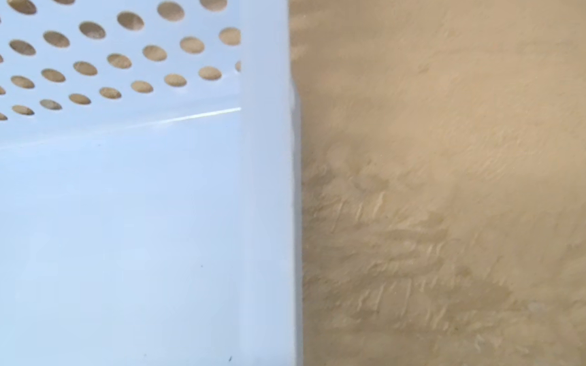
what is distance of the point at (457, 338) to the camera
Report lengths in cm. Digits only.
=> 14.9
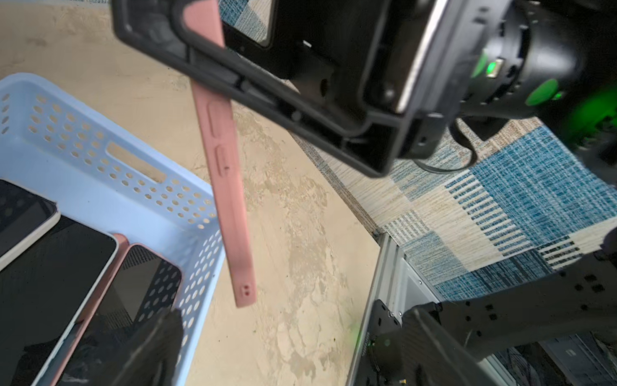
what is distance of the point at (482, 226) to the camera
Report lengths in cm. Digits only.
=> 62.5
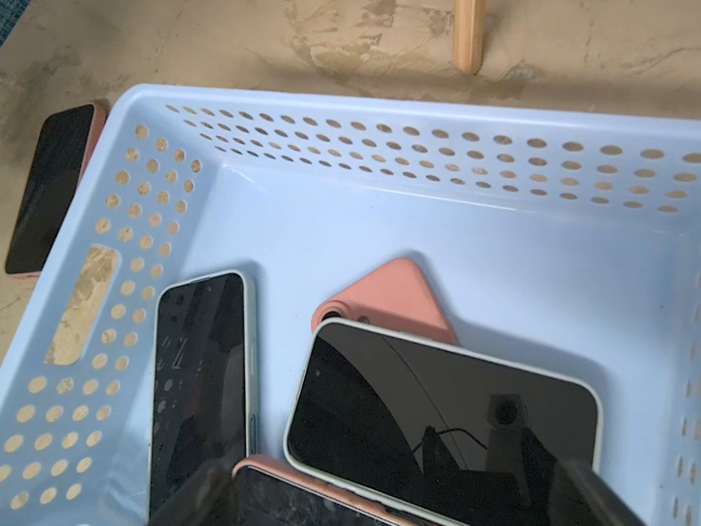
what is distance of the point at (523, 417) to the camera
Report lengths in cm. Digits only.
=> 21.0
